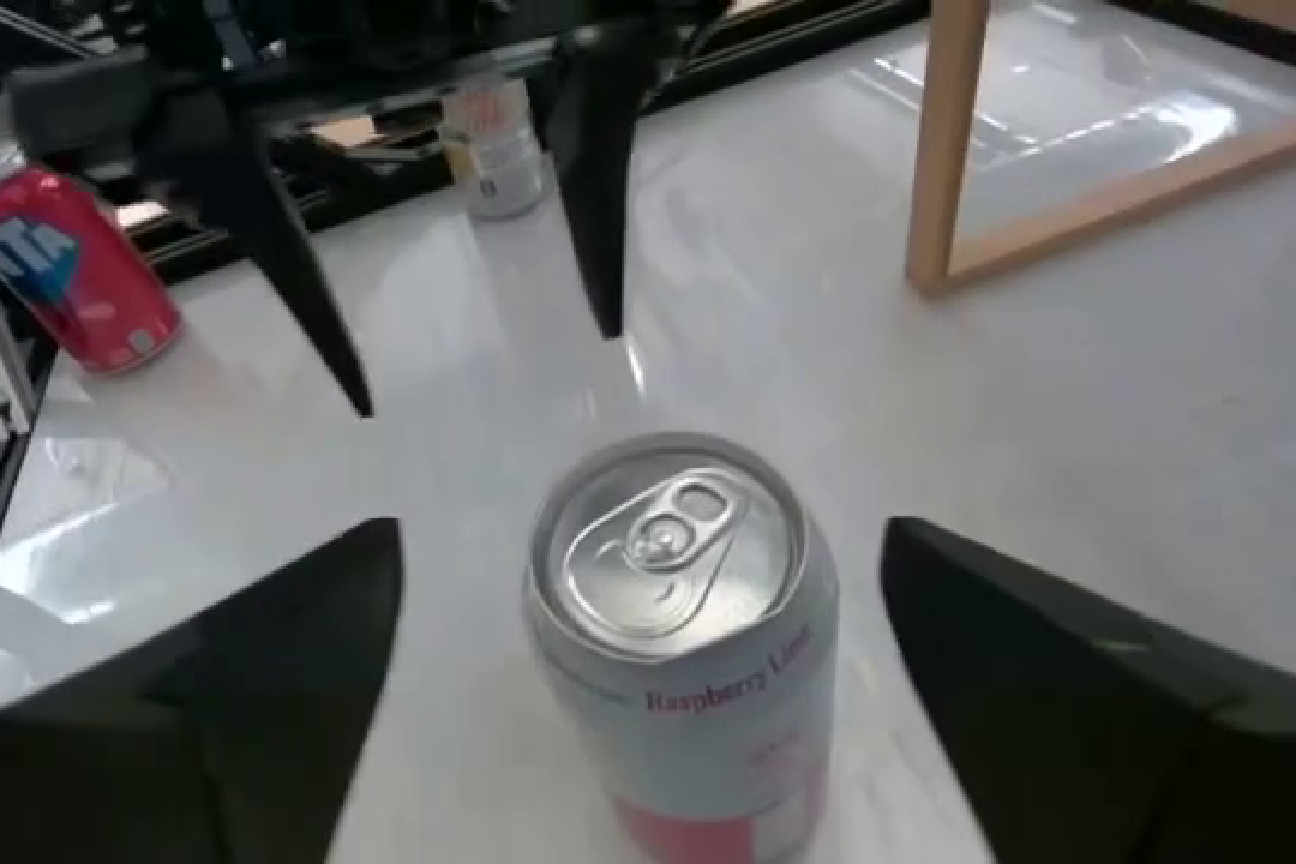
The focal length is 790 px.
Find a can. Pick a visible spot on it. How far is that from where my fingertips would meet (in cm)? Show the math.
Where the fingertips would meet: pixel (647, 564), depth ≈ 10.9 cm
Can: pixel (682, 634), depth ≈ 13.5 cm
Ahead = object depth - fingertip depth = 13.5 - 10.9 = 2.6 cm
Right of the fingertips ≈ 0.9 cm
Down from the fingertips ≈ 1.7 cm
Total distance = √(ahead² + right² + down²) = √(2.6² + 0.9² + 1.7²) = 3.2 cm
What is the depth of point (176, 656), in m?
0.066
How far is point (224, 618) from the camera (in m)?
0.074
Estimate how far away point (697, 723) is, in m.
0.143
